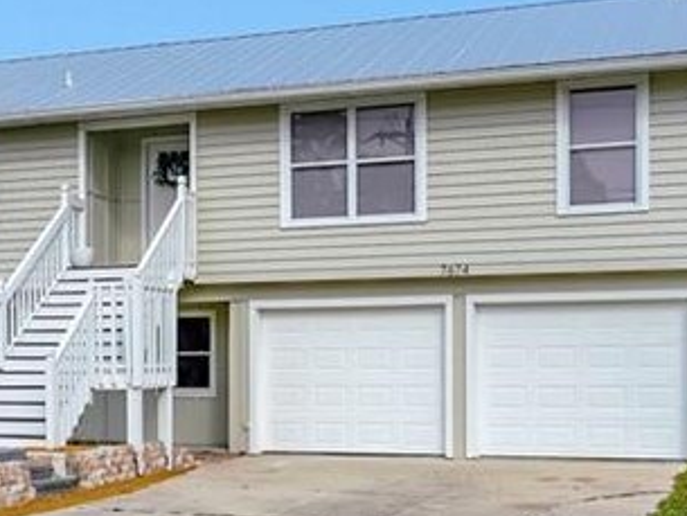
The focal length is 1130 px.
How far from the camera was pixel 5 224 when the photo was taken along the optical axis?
15.8m

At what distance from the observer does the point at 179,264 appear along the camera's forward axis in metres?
14.4

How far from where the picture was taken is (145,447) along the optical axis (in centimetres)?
1256

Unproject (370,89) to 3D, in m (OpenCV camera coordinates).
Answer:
(0.33, -2.03, 13.61)

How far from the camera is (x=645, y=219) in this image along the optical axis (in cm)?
1274

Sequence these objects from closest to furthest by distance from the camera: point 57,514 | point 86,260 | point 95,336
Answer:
point 57,514 → point 95,336 → point 86,260

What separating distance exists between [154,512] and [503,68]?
643 cm

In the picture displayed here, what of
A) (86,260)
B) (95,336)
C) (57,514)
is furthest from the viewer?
(86,260)

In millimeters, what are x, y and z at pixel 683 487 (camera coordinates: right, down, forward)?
(3279, 2215, 10662)

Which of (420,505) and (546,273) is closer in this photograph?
(420,505)

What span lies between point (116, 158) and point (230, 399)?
3917 millimetres

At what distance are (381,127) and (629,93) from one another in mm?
3072

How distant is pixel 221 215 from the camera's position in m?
14.7

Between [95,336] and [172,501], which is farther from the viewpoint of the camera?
[95,336]

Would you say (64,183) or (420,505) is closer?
(420,505)

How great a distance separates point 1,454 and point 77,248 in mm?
4302

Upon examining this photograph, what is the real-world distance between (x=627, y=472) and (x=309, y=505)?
3973mm

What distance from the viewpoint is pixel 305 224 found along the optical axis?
14.2 meters

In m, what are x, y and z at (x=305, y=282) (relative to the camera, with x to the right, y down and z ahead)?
(-0.48, 0.31, 14.31)

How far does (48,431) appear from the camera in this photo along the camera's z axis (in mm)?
11733

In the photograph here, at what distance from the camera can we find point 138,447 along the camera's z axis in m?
12.4

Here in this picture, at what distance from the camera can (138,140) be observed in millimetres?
16254

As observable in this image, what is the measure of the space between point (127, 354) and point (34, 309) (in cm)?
171
